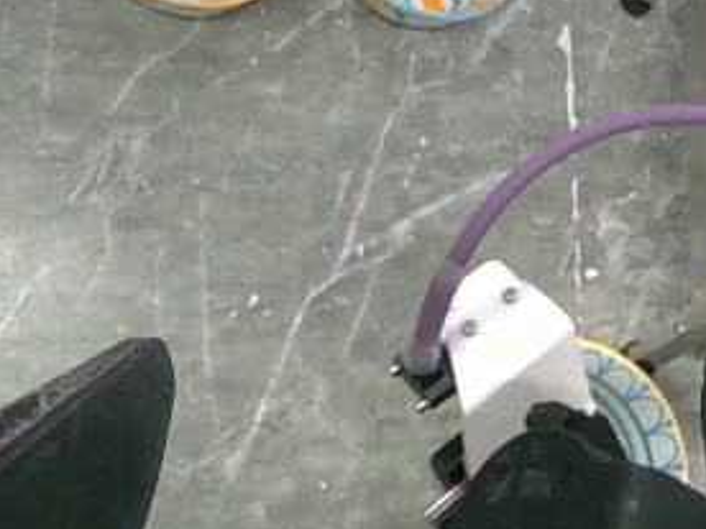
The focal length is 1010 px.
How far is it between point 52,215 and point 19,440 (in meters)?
0.431

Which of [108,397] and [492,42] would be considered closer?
[108,397]

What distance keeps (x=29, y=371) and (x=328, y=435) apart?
0.489 feet

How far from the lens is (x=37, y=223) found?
518 millimetres

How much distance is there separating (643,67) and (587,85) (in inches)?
1.98

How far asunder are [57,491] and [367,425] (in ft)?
1.382

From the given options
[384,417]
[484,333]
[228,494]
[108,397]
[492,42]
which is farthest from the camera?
[492,42]

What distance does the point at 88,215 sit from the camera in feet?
1.726

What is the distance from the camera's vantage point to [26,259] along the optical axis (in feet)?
1.675

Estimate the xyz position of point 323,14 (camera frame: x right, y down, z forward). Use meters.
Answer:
(-0.017, -0.152, 0.607)

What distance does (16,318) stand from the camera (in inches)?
19.67

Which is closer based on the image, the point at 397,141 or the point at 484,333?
the point at 484,333

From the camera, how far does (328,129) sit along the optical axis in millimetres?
581

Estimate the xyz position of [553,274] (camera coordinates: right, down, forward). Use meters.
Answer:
(0.120, 0.006, 0.590)

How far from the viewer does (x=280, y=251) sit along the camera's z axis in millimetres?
548

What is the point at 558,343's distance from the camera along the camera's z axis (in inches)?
14.02

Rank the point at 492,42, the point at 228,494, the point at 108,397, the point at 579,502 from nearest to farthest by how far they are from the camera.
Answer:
the point at 108,397 → the point at 579,502 → the point at 228,494 → the point at 492,42

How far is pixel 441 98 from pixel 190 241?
0.593 feet

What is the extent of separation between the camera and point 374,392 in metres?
0.536

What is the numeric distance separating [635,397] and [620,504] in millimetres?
292

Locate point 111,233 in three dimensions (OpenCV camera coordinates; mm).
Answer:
(-123, -16, 526)

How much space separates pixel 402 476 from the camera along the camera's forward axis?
524 millimetres

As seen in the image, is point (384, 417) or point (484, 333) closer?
point (484, 333)
